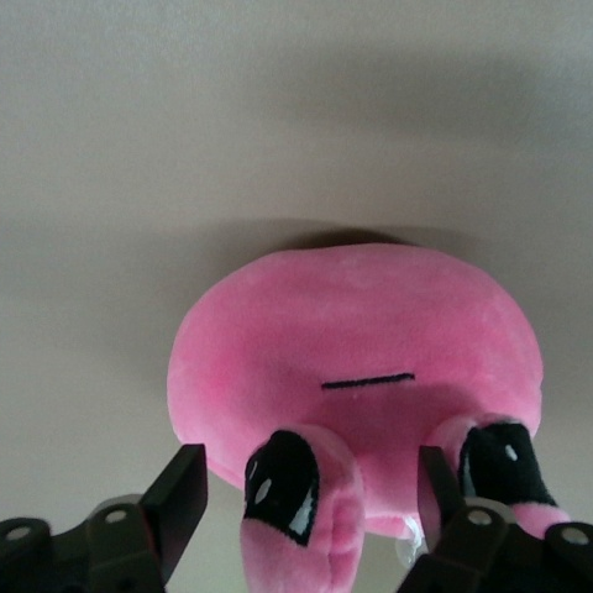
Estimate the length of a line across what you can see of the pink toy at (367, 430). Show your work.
Actual span ≈ 12.9 cm
Edges: (317, 250), (398, 537)
Apparent span = √((398 - 317)² + (537 - 250)²) = 298 px
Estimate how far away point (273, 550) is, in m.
0.132
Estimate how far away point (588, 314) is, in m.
0.320
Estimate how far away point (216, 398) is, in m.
0.190
